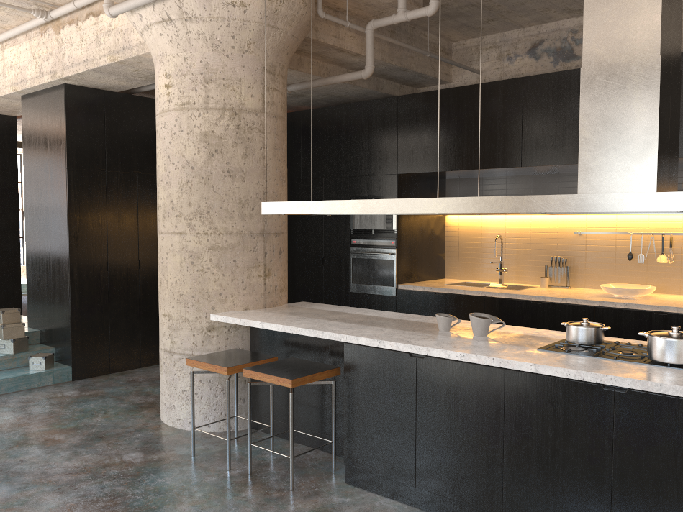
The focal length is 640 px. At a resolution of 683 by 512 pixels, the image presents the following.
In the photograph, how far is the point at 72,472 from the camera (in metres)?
4.21

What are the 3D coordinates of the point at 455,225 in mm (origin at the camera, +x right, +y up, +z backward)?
(1378, 370, -7713)

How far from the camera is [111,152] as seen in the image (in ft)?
22.4

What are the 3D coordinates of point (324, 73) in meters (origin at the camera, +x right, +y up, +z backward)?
(-0.18, 1.92, -6.72)

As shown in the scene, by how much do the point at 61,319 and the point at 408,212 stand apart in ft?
14.6

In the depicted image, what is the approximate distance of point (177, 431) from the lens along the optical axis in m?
5.01

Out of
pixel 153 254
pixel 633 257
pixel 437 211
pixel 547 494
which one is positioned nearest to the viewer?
pixel 547 494

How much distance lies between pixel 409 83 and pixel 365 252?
7.08ft

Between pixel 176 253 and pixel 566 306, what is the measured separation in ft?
11.4

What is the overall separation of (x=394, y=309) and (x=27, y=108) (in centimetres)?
456

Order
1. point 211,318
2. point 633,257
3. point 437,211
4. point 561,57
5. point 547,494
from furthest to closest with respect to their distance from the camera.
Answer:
point 561,57 → point 633,257 → point 211,318 → point 437,211 → point 547,494

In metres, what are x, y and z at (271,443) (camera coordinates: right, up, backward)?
(-0.49, -1.33, -4.51)

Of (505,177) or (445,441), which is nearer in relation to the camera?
(445,441)

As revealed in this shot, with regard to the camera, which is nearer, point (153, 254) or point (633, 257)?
point (633, 257)

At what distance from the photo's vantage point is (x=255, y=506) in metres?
3.69

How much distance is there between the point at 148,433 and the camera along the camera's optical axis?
4978 mm

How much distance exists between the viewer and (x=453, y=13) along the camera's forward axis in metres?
6.58

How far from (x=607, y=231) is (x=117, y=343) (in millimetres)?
5326

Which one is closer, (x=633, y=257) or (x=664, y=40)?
(x=664, y=40)

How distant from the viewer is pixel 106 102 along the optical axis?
22.2 ft

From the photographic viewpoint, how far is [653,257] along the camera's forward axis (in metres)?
6.25

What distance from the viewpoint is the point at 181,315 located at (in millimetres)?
5017

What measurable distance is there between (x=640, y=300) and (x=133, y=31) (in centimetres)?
495
